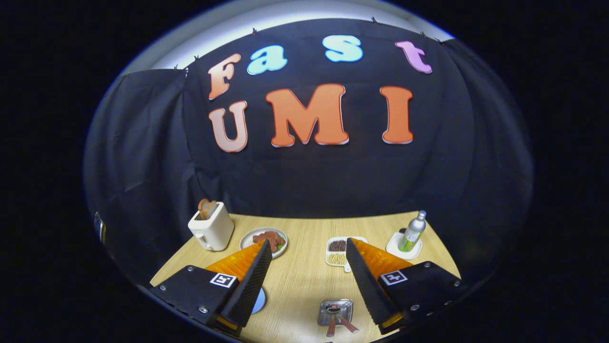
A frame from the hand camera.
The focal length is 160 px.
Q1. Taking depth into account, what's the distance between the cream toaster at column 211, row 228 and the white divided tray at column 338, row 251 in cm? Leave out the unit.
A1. 48

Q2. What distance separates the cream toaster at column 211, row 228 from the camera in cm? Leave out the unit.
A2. 48

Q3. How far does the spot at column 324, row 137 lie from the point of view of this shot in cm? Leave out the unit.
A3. 67

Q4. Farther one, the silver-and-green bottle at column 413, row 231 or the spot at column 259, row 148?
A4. spot at column 259, row 148

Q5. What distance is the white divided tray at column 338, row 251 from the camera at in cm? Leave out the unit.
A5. 49

